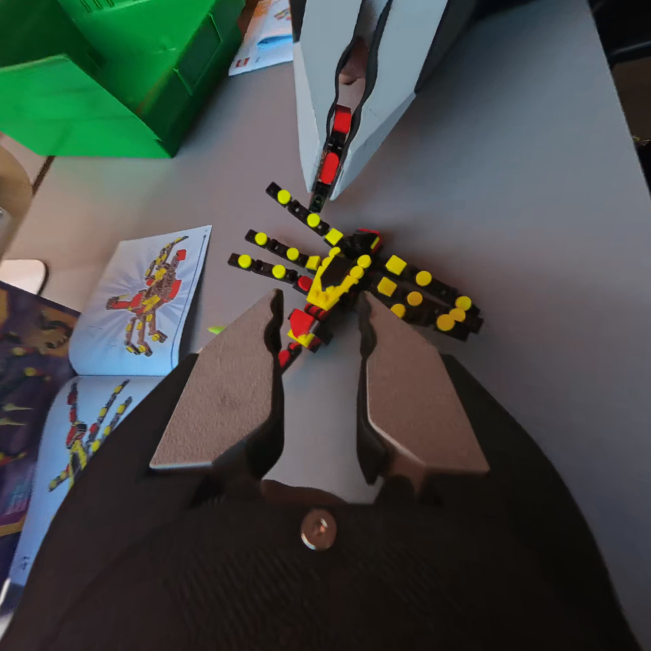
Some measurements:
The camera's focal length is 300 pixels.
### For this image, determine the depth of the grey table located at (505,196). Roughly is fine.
Roughly 19 cm.

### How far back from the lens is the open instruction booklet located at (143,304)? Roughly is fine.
Roughly 24 cm.

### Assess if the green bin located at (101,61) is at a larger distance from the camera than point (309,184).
Yes.

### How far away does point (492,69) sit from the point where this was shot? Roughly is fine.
Roughly 22 cm.

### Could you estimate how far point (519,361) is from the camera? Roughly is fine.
Roughly 16 cm.

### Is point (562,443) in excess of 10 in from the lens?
No.

